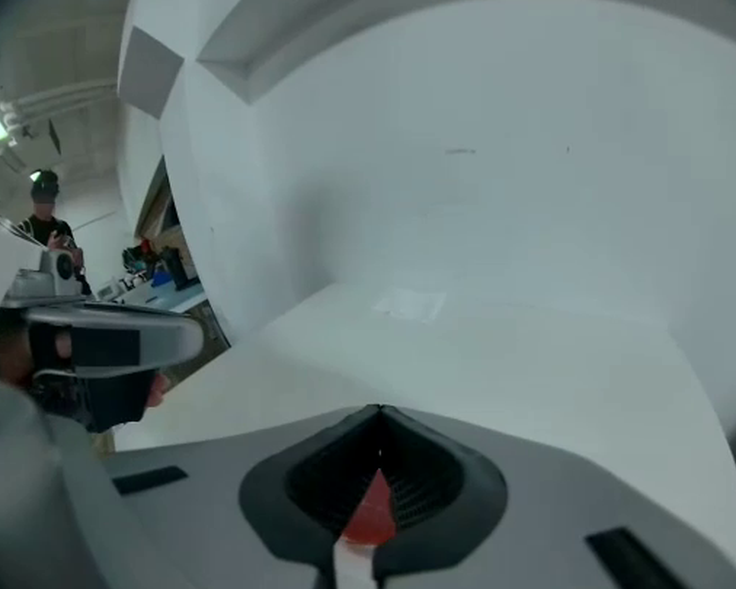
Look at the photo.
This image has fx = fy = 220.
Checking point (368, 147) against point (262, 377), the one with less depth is point (262, 377).
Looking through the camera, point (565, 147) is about 8.5 inches away.
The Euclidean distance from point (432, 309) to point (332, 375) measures 8.8 inches.
